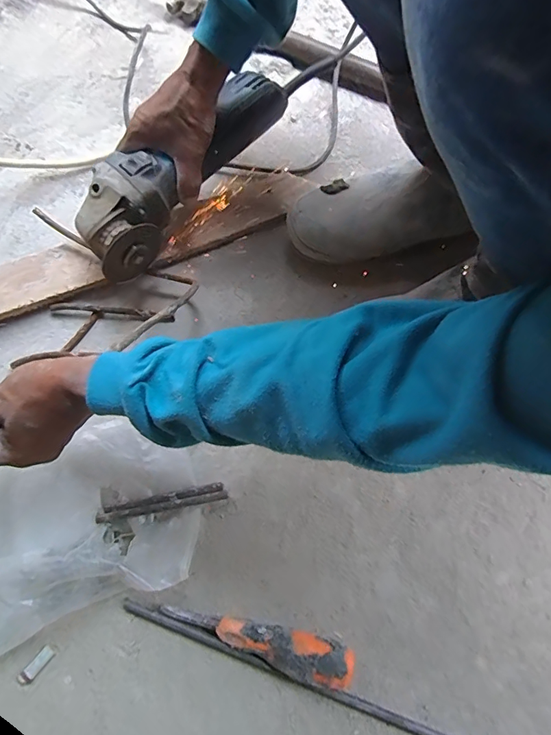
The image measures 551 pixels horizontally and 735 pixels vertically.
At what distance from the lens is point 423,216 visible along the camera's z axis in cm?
46.4

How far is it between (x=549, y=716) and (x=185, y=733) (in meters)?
0.300

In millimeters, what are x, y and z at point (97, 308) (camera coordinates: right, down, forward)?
(-191, -64, 477)

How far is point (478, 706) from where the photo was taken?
36.5cm

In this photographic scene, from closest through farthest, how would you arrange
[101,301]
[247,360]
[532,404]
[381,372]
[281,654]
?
[532,404] → [381,372] → [247,360] → [281,654] → [101,301]

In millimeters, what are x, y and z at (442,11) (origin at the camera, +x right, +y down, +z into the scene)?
(37, -79, 99)

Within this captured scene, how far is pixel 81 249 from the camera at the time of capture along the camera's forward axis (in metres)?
0.488

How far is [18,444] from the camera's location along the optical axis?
0.324 meters

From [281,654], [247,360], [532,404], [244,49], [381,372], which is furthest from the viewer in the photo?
[244,49]

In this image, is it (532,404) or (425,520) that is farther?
(425,520)

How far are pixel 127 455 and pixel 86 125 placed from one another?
437 millimetres

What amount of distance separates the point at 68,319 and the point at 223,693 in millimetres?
387

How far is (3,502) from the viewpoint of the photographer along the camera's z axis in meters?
0.397

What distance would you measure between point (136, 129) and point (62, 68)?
297mm

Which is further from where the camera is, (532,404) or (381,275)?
(381,275)

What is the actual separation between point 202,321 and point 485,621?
0.387m

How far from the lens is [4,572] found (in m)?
0.375

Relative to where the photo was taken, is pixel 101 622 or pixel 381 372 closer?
pixel 381 372

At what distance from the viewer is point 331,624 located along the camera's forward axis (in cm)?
38.9

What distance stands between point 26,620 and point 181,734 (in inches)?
6.17

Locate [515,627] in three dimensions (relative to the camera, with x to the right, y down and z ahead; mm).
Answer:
(208, 225, 385)

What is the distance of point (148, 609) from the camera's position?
0.387 m

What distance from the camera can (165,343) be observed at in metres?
0.322
